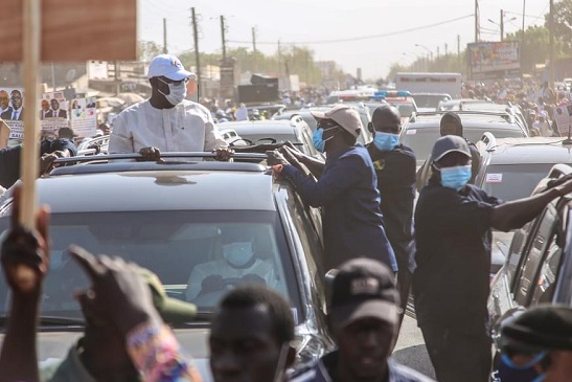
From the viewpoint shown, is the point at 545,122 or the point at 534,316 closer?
the point at 534,316

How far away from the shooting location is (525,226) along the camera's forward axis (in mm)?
7504

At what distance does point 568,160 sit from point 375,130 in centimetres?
153

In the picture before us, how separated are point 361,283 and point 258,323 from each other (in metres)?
0.42

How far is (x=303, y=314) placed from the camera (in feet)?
17.7

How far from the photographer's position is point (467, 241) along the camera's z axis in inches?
265

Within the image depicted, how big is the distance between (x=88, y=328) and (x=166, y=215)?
7.51 ft

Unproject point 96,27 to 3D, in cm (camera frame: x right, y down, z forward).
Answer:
(-48, -41, 329)

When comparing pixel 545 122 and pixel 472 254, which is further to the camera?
pixel 545 122

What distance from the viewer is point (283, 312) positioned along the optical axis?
11.5 feet

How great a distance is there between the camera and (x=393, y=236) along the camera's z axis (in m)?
8.64

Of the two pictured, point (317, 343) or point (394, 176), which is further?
point (394, 176)

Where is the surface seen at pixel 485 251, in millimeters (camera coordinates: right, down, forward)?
(1048, 318, 6804)

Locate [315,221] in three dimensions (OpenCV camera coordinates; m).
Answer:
(0.17, 0.17, 7.47)

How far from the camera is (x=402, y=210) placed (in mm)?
8721

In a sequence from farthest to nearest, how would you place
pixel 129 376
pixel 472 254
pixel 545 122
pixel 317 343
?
pixel 545 122
pixel 472 254
pixel 317 343
pixel 129 376

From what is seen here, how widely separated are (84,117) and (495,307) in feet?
53.9

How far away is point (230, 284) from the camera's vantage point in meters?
5.67

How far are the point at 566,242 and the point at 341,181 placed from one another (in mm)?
1708

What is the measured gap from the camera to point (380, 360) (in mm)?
3684

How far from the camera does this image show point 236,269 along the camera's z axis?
5.70 m

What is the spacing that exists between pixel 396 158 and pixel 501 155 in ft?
4.78

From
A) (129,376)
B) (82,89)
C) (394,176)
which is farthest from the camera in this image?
(82,89)
